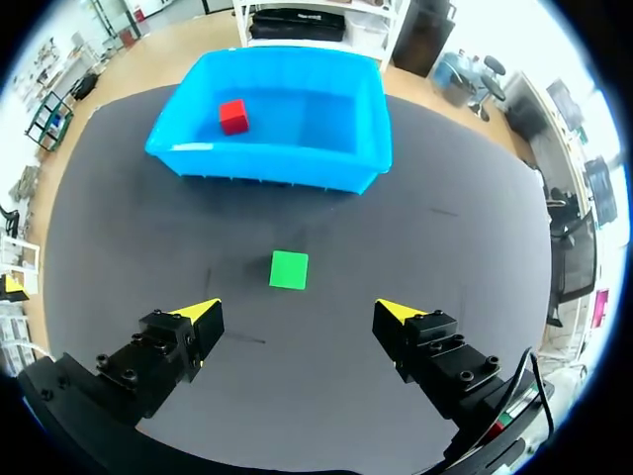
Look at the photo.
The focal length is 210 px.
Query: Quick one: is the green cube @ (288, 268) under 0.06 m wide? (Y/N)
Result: Y
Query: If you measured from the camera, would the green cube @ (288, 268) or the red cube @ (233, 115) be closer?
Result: the green cube
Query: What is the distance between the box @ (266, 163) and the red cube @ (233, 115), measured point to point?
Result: roughly 0.088 m
